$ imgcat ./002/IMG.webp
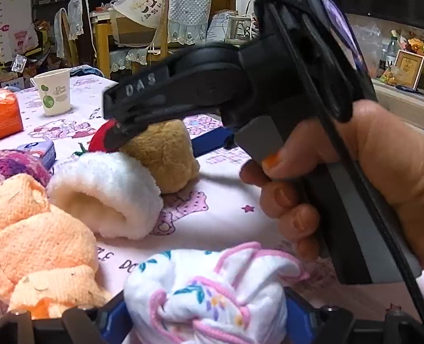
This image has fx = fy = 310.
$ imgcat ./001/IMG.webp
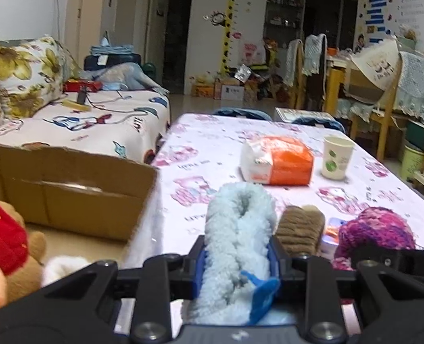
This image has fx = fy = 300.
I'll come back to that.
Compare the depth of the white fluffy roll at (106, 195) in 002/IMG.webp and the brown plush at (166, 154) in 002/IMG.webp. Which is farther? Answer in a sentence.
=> Checking the white fluffy roll at (106, 195) in 002/IMG.webp against the brown plush at (166, 154) in 002/IMG.webp, the farther from the camera turns out to be the brown plush.
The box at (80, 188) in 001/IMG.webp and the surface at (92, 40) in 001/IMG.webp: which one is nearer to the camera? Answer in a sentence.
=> Between the box at (80, 188) in 001/IMG.webp and the surface at (92, 40) in 001/IMG.webp, the one more in the foreground is the box at (80, 188) in 001/IMG.webp.
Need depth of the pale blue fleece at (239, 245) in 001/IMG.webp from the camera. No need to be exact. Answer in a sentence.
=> The estimated depth of the pale blue fleece at (239, 245) in 001/IMG.webp from the camera is 12 cm.
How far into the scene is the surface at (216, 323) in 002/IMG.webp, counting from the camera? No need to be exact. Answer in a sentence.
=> The camera is separated from the surface at (216, 323) in 002/IMG.webp by 10 cm.
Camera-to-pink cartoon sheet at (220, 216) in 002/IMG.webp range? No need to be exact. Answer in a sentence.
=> The range from the camera to the pink cartoon sheet at (220, 216) in 002/IMG.webp is 20 cm.
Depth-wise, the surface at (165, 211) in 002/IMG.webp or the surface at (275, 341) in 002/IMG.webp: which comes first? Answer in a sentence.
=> The surface at (165, 211) in 002/IMG.webp and the surface at (275, 341) in 002/IMG.webp differ in depth, and the closer of them is the surface at (275, 341) in 002/IMG.webp.
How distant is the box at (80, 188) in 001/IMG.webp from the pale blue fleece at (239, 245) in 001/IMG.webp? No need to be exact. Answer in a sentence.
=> A string stretched from the pale blue fleece at (239, 245) in 001/IMG.webp to the box at (80, 188) in 001/IMG.webp would measure 20 cm.
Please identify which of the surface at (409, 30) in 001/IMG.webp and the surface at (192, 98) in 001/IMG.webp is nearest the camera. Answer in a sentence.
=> Of the surface at (409, 30) in 001/IMG.webp and the surface at (192, 98) in 001/IMG.webp, nearest the camera position is the surface at (409, 30) in 001/IMG.webp.
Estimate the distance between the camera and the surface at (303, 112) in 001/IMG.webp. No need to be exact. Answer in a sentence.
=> Along the camera's viewing axis, the surface at (303, 112) in 001/IMG.webp is 110 cm out.
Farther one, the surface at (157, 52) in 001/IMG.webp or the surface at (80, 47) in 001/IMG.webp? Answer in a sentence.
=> Of the surface at (157, 52) in 001/IMG.webp and the surface at (80, 47) in 001/IMG.webp, the one with the larger depth is the surface at (157, 52) in 001/IMG.webp.
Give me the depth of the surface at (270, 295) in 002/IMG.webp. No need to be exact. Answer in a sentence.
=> The depth of the surface at (270, 295) in 002/IMG.webp is 11 cm.
